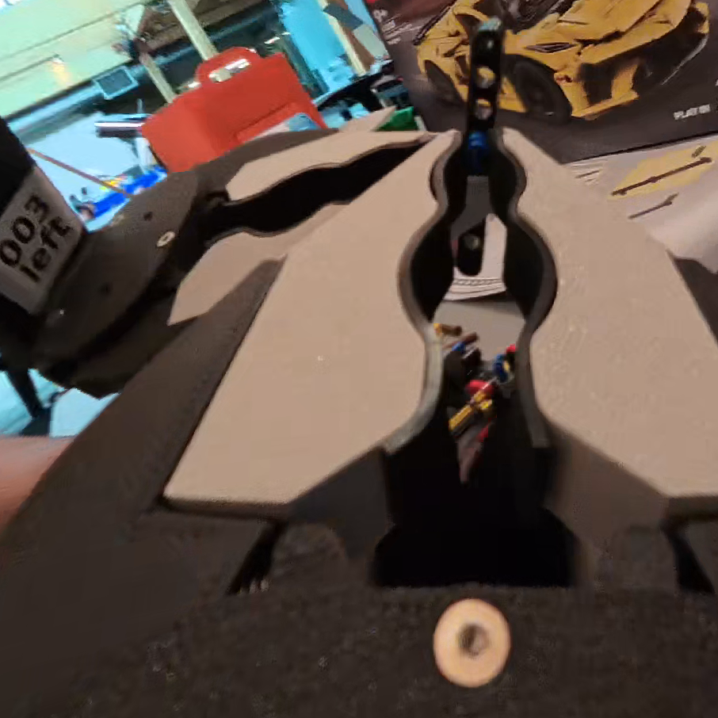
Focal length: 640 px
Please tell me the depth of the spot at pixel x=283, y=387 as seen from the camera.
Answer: 8.1 cm
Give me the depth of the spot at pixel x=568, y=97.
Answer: 49.5 cm
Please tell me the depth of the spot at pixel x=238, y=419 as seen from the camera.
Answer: 7.9 cm
